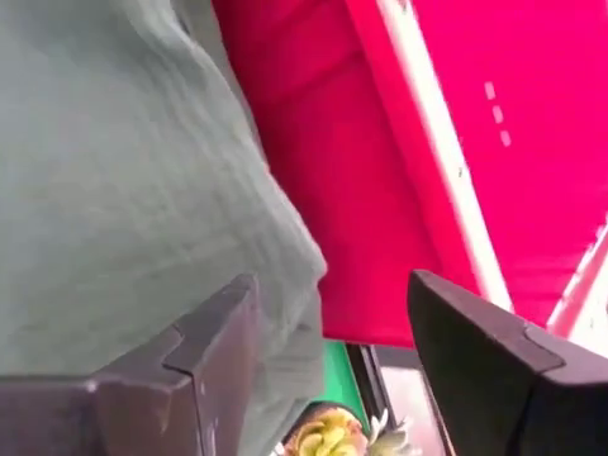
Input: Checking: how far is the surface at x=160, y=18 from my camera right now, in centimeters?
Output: Approx. 13.0 cm.
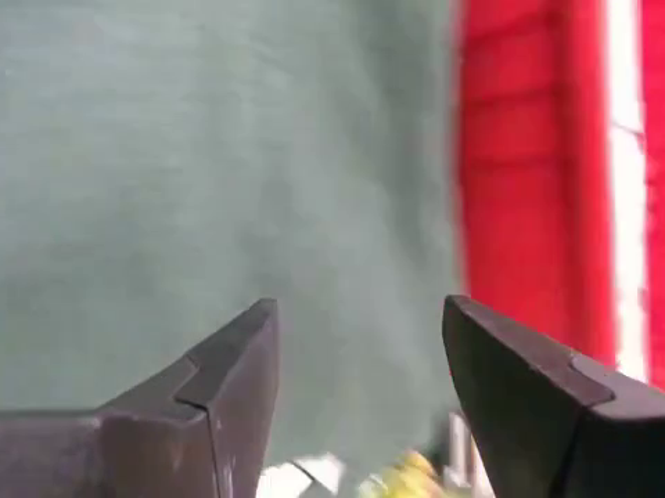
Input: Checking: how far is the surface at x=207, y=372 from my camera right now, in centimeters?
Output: Approx. 6.8 cm.
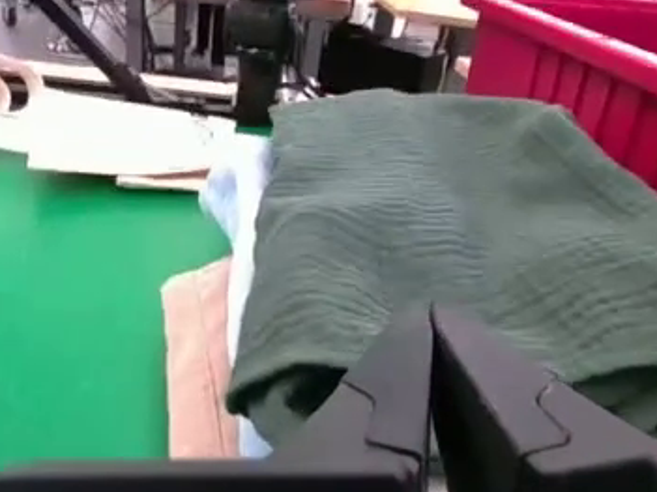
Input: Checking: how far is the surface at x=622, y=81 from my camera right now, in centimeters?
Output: Approx. 37.9 cm.
